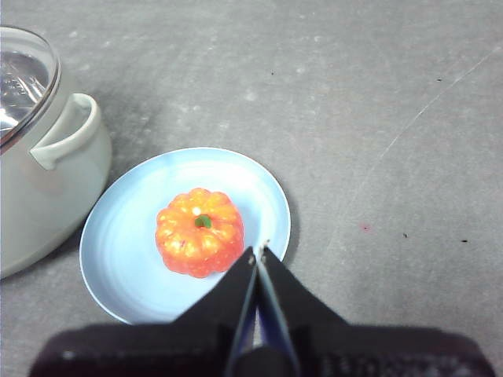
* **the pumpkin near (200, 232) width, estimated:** 8 centimetres.
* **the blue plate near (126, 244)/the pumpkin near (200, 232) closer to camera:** The pumpkin.
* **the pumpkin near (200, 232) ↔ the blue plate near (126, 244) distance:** 10 centimetres.
